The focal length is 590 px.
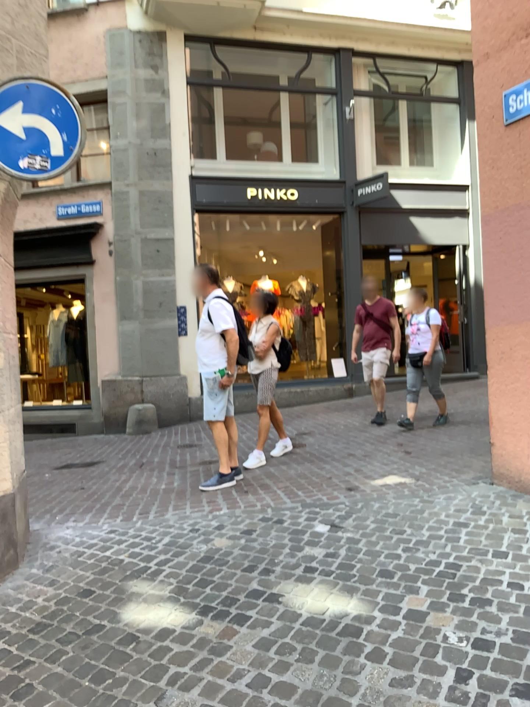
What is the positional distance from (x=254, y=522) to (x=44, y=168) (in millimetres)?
2404

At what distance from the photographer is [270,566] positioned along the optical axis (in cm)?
306

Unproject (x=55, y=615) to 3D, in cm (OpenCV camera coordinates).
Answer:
(-99, 124, 277)

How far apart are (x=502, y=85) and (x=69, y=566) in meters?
3.91

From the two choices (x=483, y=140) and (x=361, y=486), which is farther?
(x=361, y=486)

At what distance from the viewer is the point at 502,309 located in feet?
12.7

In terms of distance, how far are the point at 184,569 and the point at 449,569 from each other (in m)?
1.34

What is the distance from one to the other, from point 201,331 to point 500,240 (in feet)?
7.56

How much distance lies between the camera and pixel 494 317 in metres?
3.93

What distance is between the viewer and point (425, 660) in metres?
2.20

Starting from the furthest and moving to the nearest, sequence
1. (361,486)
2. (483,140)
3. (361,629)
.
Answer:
(361,486), (483,140), (361,629)

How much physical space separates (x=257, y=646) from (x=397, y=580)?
0.77 meters

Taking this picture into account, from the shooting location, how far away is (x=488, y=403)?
4.06 metres

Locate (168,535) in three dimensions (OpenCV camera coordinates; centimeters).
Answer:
(-60, 113, 362)

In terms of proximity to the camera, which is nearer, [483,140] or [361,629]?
[361,629]

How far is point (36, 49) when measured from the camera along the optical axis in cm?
377

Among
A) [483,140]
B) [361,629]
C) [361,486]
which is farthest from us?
[361,486]

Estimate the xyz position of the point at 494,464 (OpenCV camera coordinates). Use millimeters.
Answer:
(1553, 766, 4039)

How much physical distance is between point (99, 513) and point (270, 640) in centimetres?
209

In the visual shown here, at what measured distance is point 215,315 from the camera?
4.72 meters

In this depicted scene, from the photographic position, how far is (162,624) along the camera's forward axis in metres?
2.63

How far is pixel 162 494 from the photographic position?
4.47 meters
